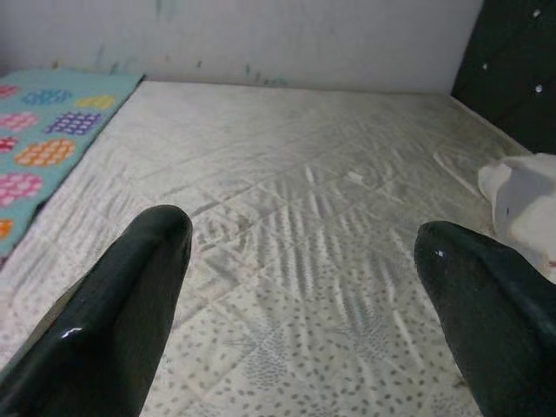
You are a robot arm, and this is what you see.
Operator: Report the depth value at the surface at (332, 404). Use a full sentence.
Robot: The surface at (332, 404) is at a depth of 396 mm.
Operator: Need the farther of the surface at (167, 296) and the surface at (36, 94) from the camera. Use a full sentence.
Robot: Comparing the surface at (36, 94) and the surface at (167, 296), the more distant object is the surface at (36, 94).
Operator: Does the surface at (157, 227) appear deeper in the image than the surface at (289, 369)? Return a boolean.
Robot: False
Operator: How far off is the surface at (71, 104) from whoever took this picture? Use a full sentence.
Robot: The distance between the lens and the surface at (71, 104) is 988 mm.
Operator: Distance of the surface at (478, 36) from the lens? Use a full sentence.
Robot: The surface at (478, 36) lies at roughly 1209 mm from the camera.
